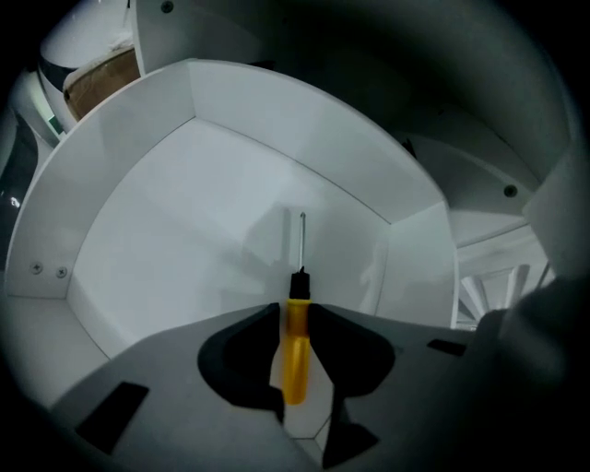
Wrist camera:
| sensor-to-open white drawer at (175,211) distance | 10 cm |
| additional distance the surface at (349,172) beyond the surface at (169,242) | 3 cm |
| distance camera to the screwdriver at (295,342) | 10 cm |
